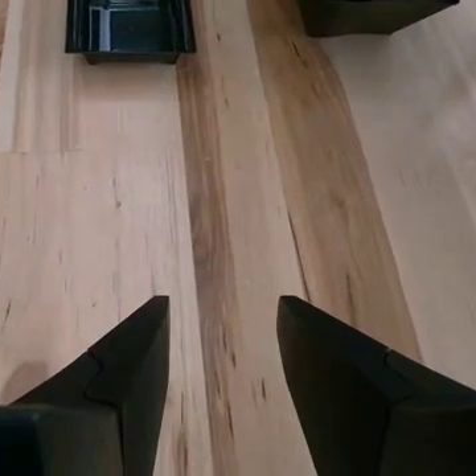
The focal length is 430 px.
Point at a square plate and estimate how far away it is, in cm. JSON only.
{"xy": [130, 27], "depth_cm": 22.1}
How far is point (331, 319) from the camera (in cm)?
8.9
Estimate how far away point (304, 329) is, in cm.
8.6
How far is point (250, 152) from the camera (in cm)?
20.4
